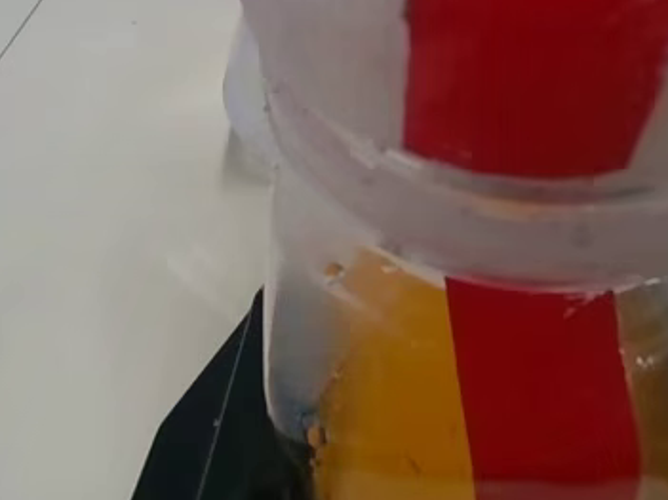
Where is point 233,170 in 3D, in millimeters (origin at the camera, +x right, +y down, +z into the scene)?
(-34, -27, 257)

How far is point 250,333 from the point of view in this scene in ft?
0.239

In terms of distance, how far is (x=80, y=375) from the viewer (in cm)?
21.6

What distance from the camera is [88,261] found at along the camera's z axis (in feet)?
0.793

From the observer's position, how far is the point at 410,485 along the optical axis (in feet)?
0.202

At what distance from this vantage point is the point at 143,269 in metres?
0.236

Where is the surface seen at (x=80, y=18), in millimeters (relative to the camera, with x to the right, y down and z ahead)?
(-110, -102, 332)

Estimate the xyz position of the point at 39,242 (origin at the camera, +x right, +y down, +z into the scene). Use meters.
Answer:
(-0.094, -0.003, 0.250)

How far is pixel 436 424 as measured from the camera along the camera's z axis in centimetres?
6.1

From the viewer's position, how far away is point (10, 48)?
32.1 centimetres

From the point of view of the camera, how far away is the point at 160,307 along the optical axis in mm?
227

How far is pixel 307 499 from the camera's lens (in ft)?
0.214
